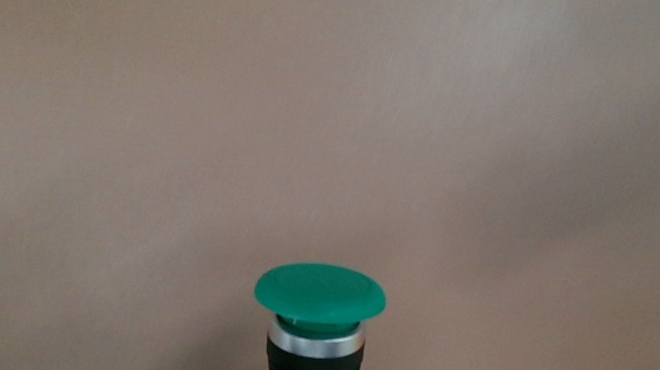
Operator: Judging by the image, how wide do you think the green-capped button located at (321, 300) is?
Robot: roughly 3.6 centimeters
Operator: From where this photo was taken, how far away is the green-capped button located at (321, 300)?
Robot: roughly 13.7 centimeters
